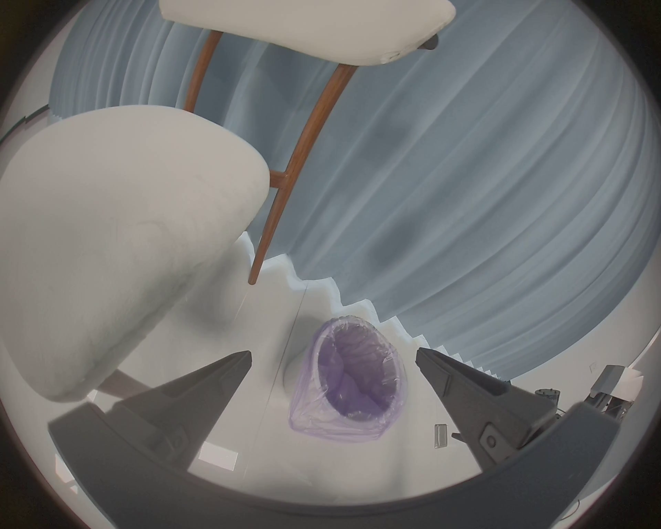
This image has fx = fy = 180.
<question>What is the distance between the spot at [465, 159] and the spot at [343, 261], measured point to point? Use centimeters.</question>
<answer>52.9 cm</answer>
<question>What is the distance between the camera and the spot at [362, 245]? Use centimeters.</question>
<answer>64.5 cm</answer>
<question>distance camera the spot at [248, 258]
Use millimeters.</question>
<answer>654 mm</answer>
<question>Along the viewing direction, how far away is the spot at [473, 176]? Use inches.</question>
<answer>14.1 in</answer>
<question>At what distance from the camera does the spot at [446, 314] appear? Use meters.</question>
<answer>0.692 m</answer>
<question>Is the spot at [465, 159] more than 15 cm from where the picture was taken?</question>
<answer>Yes</answer>
